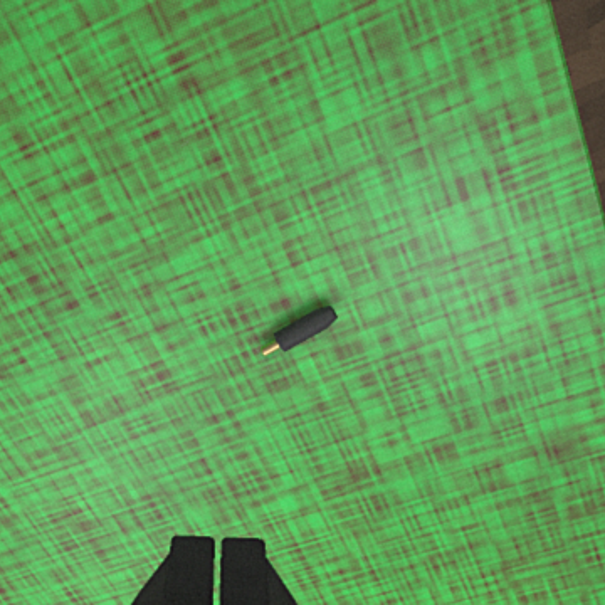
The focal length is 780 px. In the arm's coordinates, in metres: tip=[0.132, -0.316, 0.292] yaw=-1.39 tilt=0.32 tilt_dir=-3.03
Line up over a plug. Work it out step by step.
Plug: pixel (301, 330)
Going straight down, the gripper lands at: (245, 135)
Gap right in the picture ≈ 0.033 m
Gap up in the picture ≈ -0.096 m
Picture right, in the arm's axes = (cos(yaw), sin(yaw)) = (cos(-1.39), sin(-1.39)) = (0.180, -0.984)
Picture up, in the arm's axes = (-sin(yaw), cos(yaw)) = (0.984, 0.180)
Move = gap right × picture right + gap up × picture up = 0.033 × (0.180, -0.984) + (-0.096) × (0.984, 0.180) = (-0.089, -0.050) m
Target = tip + move = (0.132, -0.316) + (-0.089, -0.050) = (0.043, -0.366) m
Distance to move = √((-0.089)² + (-0.050)²) = 0.102 m
Lined up already (within 0.02 m)? 0.102 ≥ 0.02, so no
